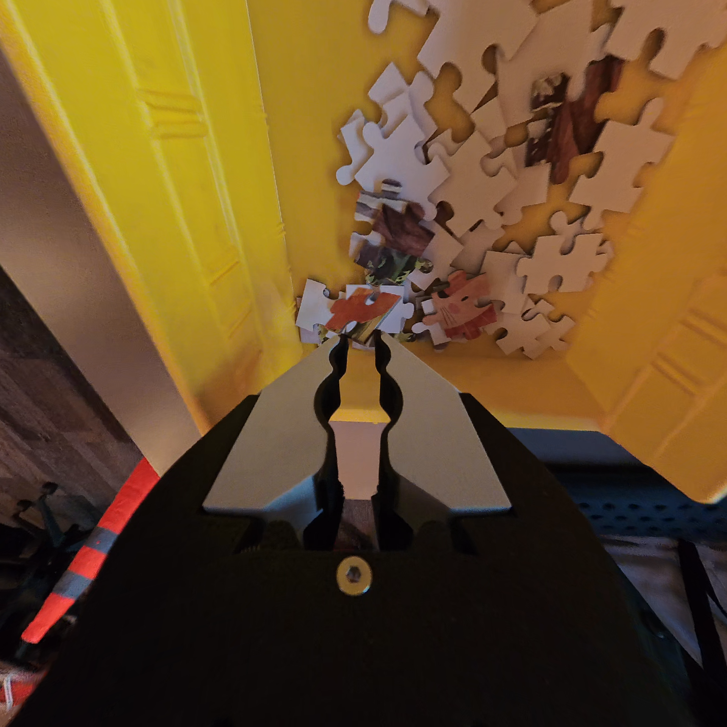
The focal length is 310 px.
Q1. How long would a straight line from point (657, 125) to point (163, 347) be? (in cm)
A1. about 21.9cm

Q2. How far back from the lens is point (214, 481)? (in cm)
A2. about 7.0cm

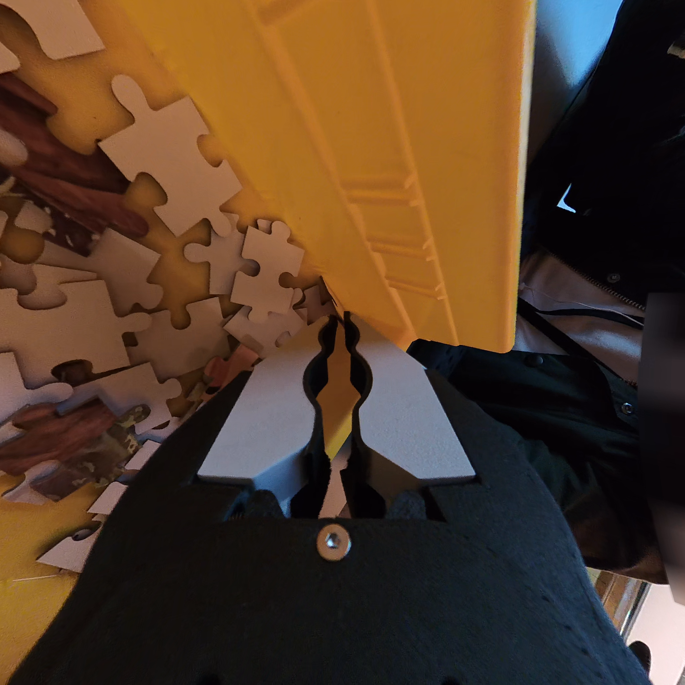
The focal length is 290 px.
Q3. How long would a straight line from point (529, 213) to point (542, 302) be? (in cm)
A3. about 13.3cm

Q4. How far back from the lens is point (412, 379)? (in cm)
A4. about 9.2cm

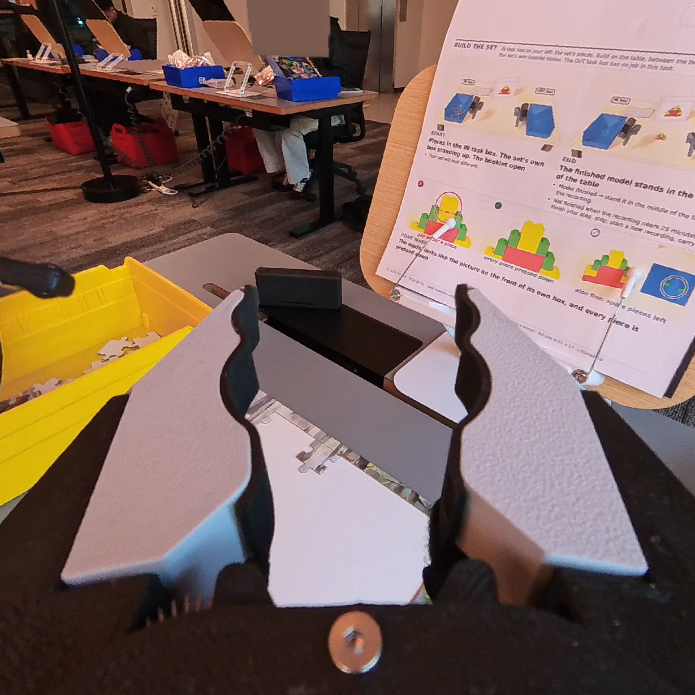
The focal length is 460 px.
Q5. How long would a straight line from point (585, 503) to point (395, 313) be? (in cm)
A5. about 63.7cm

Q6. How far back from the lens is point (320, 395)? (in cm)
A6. about 55.3cm

